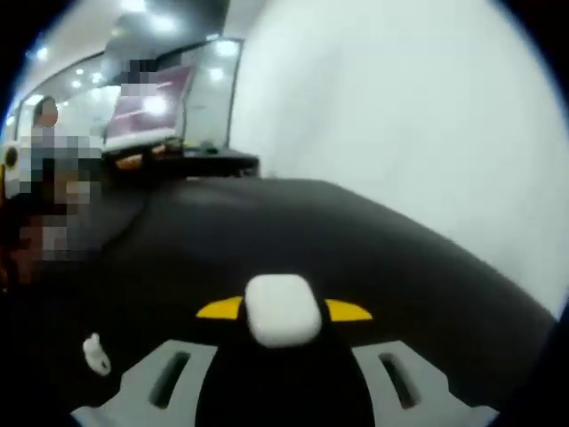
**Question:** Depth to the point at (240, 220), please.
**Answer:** Approximately 253 mm.

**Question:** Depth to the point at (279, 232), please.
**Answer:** Looks like 230 mm.

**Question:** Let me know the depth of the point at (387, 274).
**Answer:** Estimated at 164 mm.

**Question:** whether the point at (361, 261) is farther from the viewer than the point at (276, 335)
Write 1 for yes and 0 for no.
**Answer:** 1

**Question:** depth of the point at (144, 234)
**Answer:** Roughly 179 mm from the viewpoint.

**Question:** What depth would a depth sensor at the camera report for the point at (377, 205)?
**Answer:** 401 mm from the camera.

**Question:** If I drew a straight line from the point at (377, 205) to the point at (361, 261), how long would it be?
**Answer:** About 262 mm apart.

